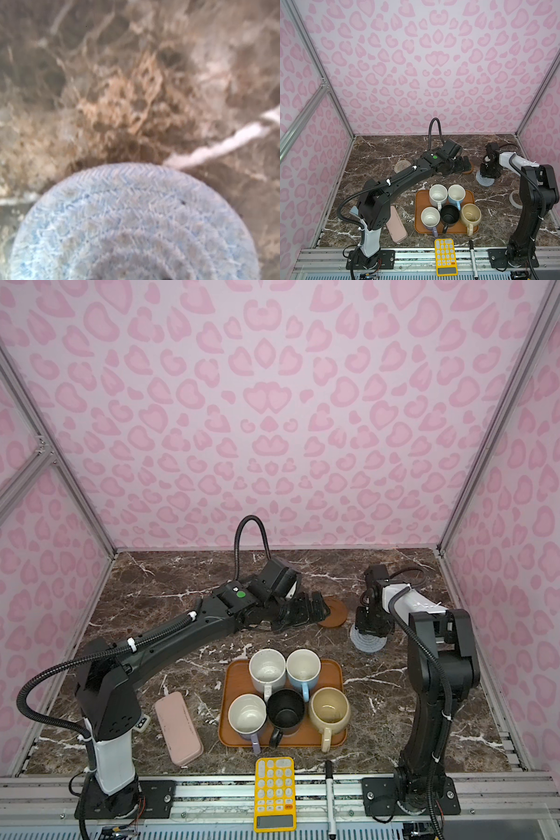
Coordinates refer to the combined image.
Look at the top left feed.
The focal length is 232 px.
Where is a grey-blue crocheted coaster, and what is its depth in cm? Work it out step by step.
Location: (132, 227)
Edges: (10, 265), (258, 265)
Size in pixels = 258 − 10 = 248 px
Real size ≈ 10.0 cm
Distance = focal length × real size ÷ size in pixels = 232 × 10.0 ÷ 248 = 9.4 cm
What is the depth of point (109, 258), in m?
0.092
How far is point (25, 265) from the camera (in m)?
0.095
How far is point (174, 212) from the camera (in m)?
0.086
